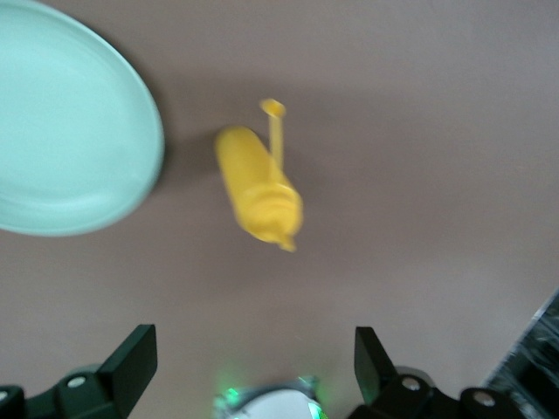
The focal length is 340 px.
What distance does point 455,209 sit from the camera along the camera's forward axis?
0.527 m

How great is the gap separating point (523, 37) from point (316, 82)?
0.271m

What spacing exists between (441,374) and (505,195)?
1.677 feet

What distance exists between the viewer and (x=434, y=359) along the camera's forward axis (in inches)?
30.18

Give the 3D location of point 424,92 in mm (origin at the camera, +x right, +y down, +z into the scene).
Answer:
(172, -143, 403)

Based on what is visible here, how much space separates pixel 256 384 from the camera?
609 millimetres

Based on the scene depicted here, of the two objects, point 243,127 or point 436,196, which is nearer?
point 243,127

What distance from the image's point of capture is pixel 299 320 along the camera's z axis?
1.810ft

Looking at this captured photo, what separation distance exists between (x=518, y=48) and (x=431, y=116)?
0.431 feet

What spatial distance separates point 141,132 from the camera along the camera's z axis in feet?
1.049

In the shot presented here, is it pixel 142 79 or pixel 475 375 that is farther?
pixel 475 375

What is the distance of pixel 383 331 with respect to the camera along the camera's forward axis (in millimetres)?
645

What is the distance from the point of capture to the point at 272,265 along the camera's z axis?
47.2 centimetres

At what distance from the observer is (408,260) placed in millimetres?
557

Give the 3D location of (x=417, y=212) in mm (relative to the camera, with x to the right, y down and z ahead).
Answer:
(202, 2, 504)

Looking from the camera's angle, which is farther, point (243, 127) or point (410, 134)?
point (410, 134)

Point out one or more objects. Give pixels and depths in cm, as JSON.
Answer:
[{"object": "mustard bottle", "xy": [258, 193], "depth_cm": 24.3}]

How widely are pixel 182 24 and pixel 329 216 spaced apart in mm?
279
